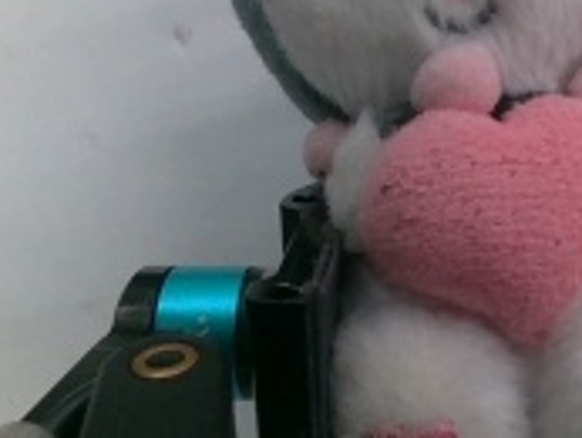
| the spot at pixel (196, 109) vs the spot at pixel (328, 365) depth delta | 3.4 in. |
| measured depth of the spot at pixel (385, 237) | 3.1 in. |
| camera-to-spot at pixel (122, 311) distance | 3.4 in. |
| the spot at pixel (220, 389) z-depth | 2.7 in. |
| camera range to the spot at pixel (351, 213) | 3.4 in. |
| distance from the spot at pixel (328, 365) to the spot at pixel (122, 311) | 0.9 in. |
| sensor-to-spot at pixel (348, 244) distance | 3.5 in. |
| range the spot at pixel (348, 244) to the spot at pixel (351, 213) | 0.2 in. |
